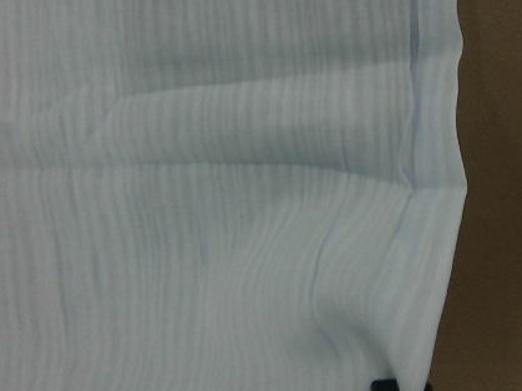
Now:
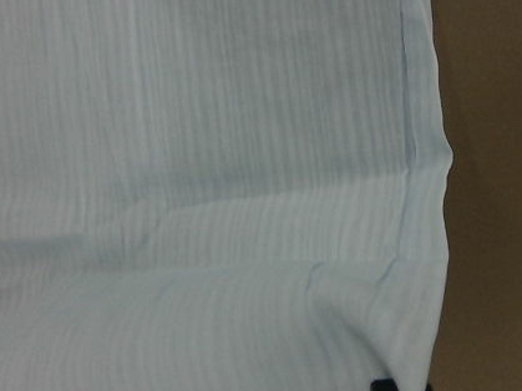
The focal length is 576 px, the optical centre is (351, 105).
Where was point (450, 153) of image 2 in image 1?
[460, 40]
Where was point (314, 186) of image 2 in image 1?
[297, 73]
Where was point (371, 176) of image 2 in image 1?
[367, 64]
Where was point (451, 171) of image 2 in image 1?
[461, 62]
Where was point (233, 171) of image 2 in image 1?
[200, 53]
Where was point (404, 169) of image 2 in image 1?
[407, 57]
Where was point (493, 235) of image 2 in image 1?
[507, 138]
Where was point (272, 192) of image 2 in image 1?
[246, 79]
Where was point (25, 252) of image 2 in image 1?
out of view
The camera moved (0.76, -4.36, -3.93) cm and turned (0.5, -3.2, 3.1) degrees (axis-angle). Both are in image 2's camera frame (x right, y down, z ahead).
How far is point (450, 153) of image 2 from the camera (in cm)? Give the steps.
Same point in image 1: (460, 40)
Lens distortion: small
Corrected for the turn = (460, 40) rotated by (-0.5, 3.2, -3.1) degrees = (490, 38)
Disparity in y = 38 - 153 = -115 px
Pixels from centre = 38 - 105 = -67 px
Depth = (focal length * move down - pixels from centre * move ahead) / disparity = (576 * (-4.36) - (-67) * (-3.93)) / (-115) = (-2511.36 - 263.31) / (-115) = -2774.67 / (-115) = 24.1 cm
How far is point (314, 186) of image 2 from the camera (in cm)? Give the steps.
Same point in image 1: (297, 73)
Lens distortion: small
Corrected for the turn = (297, 73) rotated by (-0.5, 3.2, -3.1) degrees = (328, 80)
Disparity in y = 80 - 186 = -106 px
Pixels from centre = 80 - 105 = -25 px
Depth = (focal length * move down - pixels from centre * move ahead) / disparity = (576 * (-4.36) - (-25) * (-3.93)) / (-106) = (-2511.36 - 98.25) / (-106) = -2609.61 / (-106) = 24.6 cm
